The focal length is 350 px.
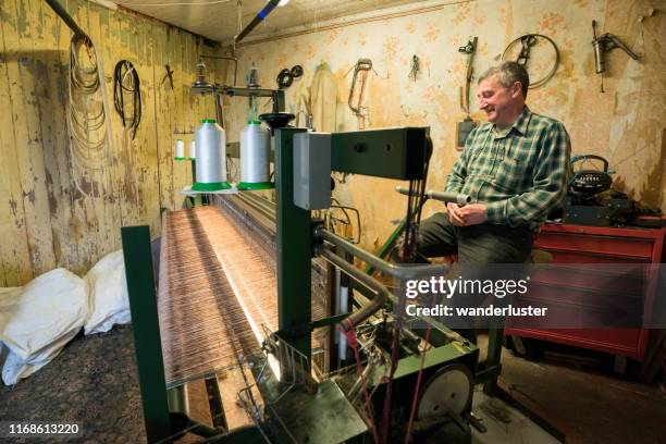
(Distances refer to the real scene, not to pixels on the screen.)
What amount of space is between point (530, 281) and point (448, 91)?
5.51ft

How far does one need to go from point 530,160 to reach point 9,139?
338 centimetres

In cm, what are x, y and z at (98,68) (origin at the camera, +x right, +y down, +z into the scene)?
(-186, -122, 275)

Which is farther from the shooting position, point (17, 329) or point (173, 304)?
point (17, 329)

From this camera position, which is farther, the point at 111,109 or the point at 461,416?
the point at 111,109

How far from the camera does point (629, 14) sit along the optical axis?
2213mm

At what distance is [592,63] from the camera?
236cm

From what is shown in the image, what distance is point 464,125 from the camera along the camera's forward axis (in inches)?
111

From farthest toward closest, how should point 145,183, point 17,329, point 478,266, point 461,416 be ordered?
point 145,183 → point 17,329 → point 478,266 → point 461,416

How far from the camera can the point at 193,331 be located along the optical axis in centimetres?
117

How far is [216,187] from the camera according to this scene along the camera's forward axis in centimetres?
87

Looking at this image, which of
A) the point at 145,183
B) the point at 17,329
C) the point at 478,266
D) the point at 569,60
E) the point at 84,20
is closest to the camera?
the point at 478,266

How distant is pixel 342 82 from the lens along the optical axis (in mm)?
3463

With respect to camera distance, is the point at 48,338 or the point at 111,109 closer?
the point at 48,338

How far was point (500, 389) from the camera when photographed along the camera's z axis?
1.96 metres

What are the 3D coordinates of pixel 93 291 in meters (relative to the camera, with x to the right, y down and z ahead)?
(-1.80, 0.52, 2.61)

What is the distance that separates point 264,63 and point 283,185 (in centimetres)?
369

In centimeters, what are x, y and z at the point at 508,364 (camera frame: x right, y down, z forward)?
(113, 92, 224)

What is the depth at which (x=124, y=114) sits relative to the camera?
3260 millimetres

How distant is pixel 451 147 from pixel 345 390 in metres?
2.51

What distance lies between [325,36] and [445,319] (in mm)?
3014

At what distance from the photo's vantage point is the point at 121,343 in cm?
238

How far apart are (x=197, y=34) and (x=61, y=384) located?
364 centimetres
